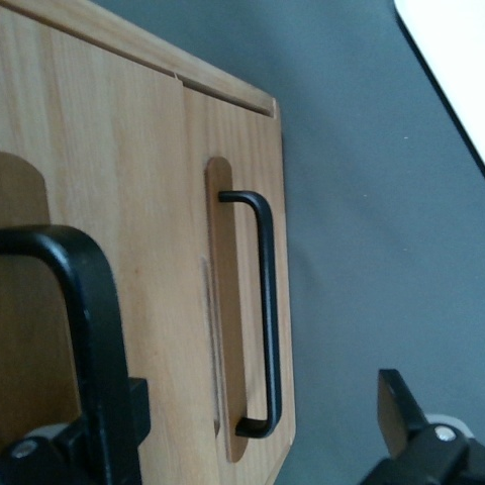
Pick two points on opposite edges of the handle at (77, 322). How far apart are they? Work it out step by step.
Real size ≈ 8.0 cm
Edge pixels: (34, 226), (138, 455)
Size in pixels = sqrt((138 - 34)^2 + (455 - 226)^2) = 252 px
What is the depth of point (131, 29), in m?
0.173
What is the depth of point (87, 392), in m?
0.108
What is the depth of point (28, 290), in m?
0.124
